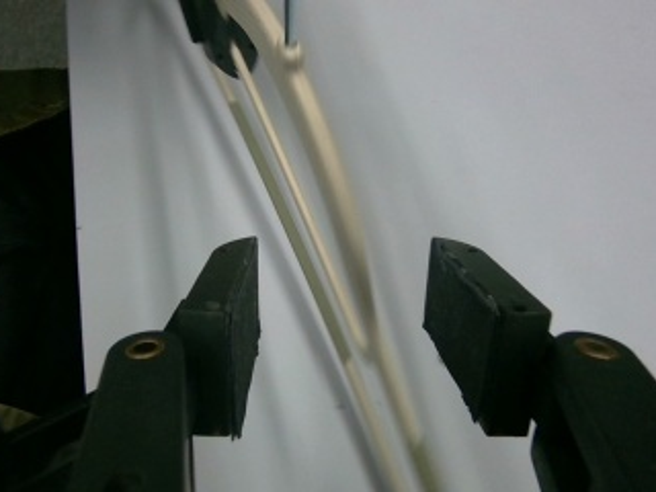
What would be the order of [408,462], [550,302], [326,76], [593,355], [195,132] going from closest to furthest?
[593,355]
[408,462]
[550,302]
[195,132]
[326,76]

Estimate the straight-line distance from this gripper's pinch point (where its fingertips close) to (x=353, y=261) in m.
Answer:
0.136

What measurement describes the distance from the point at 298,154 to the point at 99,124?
0.125 meters

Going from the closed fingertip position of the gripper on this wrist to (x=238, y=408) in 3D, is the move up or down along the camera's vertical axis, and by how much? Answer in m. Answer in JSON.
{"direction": "down", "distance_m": 0.022}

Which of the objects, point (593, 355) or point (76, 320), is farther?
point (76, 320)

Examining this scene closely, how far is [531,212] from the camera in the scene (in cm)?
26.9

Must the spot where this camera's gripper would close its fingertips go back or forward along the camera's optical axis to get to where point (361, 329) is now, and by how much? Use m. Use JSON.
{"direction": "forward", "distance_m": 0.123}

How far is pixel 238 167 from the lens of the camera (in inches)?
10.41

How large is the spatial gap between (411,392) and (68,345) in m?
0.201

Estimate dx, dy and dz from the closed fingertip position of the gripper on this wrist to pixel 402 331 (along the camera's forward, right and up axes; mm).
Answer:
(124, 36, -38)

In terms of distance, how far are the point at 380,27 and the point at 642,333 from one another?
0.819ft

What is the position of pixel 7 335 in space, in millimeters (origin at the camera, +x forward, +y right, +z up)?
(248, -186, -52)

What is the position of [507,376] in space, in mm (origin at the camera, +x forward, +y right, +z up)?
(75, 30, -22)

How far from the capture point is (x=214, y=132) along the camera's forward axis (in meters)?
0.272

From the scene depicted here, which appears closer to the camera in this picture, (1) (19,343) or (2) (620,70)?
(1) (19,343)

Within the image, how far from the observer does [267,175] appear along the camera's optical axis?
26.4 cm

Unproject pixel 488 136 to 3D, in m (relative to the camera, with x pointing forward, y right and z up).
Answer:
(0.287, 0.102, 0.070)

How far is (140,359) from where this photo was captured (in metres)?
0.065

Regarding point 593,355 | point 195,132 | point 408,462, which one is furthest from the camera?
point 195,132

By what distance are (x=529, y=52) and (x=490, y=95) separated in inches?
2.02

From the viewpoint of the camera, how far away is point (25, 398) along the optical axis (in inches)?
9.61

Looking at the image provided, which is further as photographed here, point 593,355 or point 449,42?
point 449,42

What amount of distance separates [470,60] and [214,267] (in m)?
0.285

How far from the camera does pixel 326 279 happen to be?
24.4cm

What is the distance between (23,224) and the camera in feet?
0.888

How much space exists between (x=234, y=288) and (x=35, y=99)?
371 mm

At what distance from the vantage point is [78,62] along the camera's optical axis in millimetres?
283
